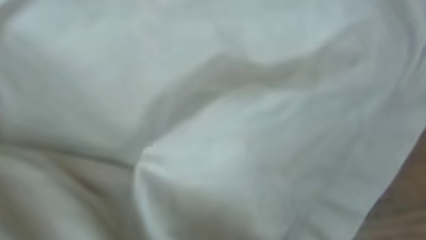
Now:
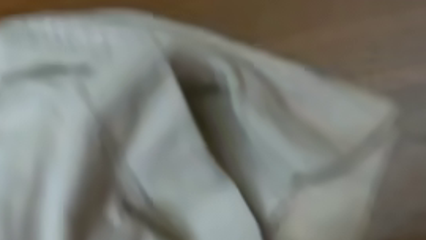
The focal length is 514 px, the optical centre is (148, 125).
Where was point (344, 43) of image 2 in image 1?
out of view
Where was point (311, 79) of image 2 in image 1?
out of view
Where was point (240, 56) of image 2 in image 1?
out of view
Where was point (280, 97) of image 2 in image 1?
out of view
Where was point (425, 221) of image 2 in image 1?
out of view
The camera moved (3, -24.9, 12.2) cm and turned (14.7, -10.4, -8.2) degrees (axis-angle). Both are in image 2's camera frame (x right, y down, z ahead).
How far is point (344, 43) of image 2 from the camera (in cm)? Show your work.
In image 1: out of view, so can't triangulate
Depth ≈ 18.3 cm
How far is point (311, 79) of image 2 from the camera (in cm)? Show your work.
In image 1: out of view, so can't triangulate
Depth ≈ 18.6 cm
